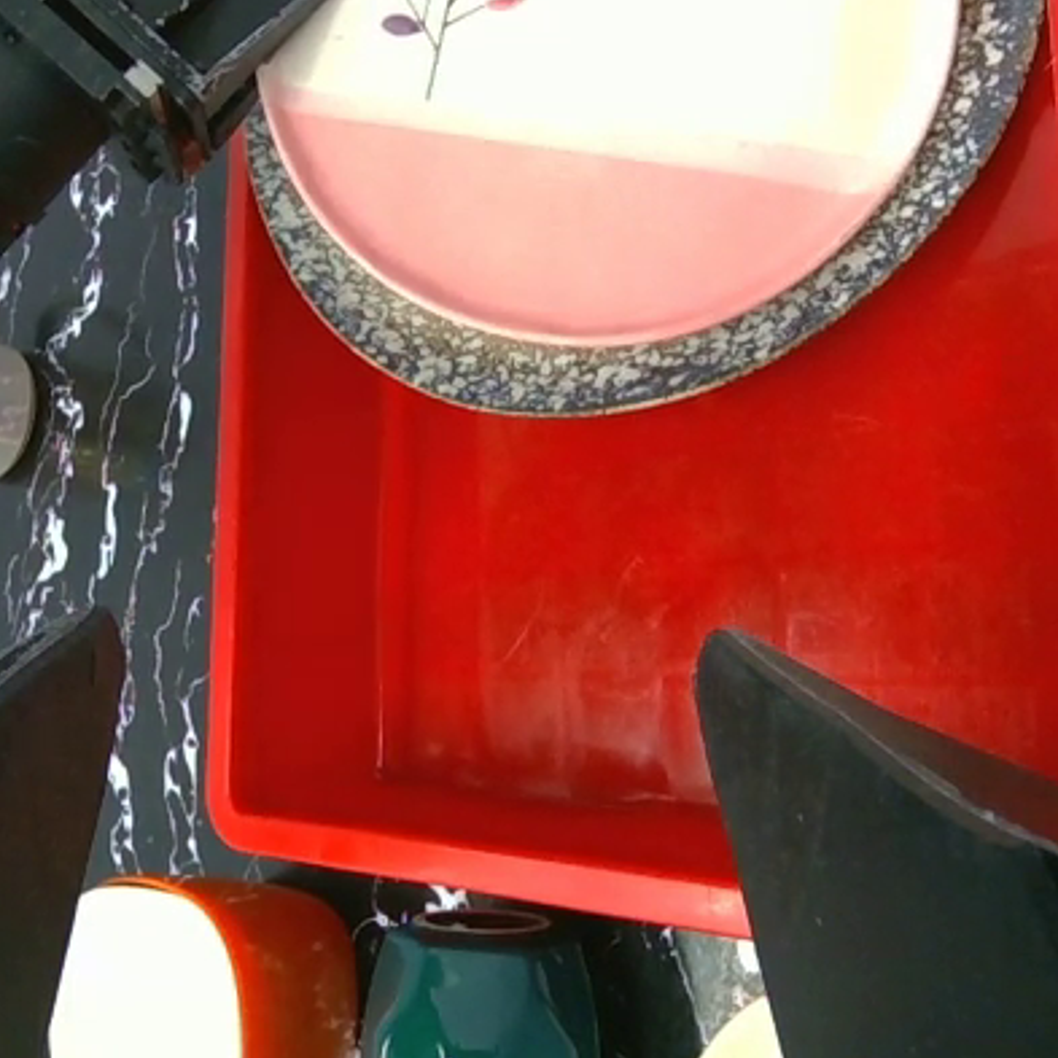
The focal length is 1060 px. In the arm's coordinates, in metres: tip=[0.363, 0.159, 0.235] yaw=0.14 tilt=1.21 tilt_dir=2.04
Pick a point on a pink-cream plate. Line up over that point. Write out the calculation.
Pink-cream plate: at (609, 95)
Spot straight below the gripper: (877, 701)
Gap right in the picture ≈ -0.037 m
Gap up in the picture ≈ 0.180 m
Picture right, in the arm's axes = (cos(yaw), sin(yaw)) = (cos(0.14), sin(0.14)) = (0.990, 0.140)
Picture up, in the arm's axes = (-sin(yaw), cos(yaw)) = (-0.140, 0.990)
Move = gap right × picture right + gap up × picture up = -0.037 × (0.990, 0.140) + 0.180 × (-0.140, 0.990) = (-0.062, 0.173) m
Target = tip + move = (0.363, 0.159) + (-0.062, 0.173) = (0.301, 0.332) m
Distance to move = √((-0.062)² + 0.173²) = 0.184 m
Lined up before moving (within 0.02 m)? 0.184 ≥ 0.02, so no
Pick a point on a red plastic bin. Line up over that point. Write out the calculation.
Red plastic bin: at (467, 601)
Spot straight below the gripper: (877, 701)
Gap right in the picture ≈ -0.149 m
Gap up in the picture ≈ 0.044 m
Picture right, in the arm's axes = (cos(yaw), sin(yaw)) = (cos(0.14), sin(0.14)) = (0.990, 0.140)
Picture up, in the arm's axes = (-sin(yaw), cos(yaw)) = (-0.140, 0.990)
Move = gap right × picture right + gap up × picture up = -0.149 × (0.990, 0.140) + 0.044 × (-0.140, 0.990) = (-0.154, 0.023) m
Target = tip + move = (0.363, 0.159) + (-0.154, 0.023) = (0.209, 0.182) m
Distance to move = √((-0.154)² + 0.023²) = 0.156 m
Lined up before moving (within 0.02 m)? 0.156 ≥ 0.02, so no
